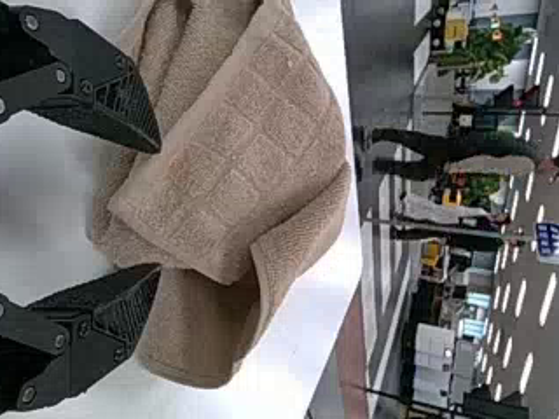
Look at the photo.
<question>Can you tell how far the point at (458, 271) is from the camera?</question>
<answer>9.923 meters</answer>
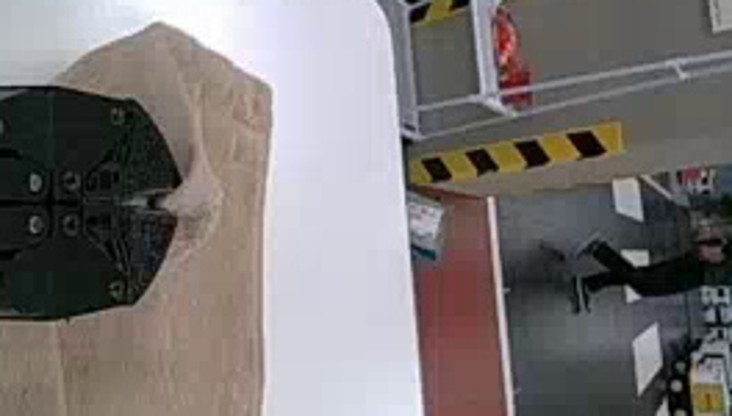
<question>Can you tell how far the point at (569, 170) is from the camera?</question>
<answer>2.267 meters</answer>
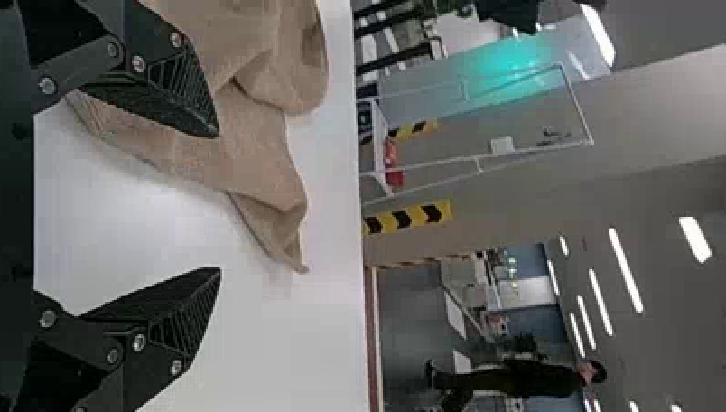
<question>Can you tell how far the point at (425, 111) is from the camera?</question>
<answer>2.639 meters</answer>
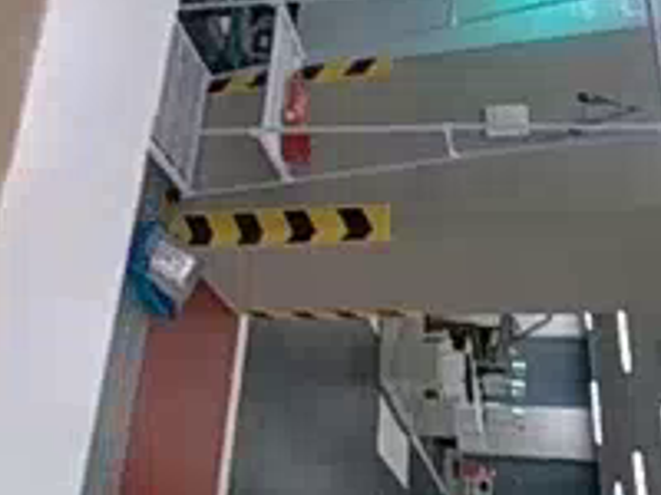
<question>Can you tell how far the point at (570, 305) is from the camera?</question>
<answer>2.819 meters</answer>
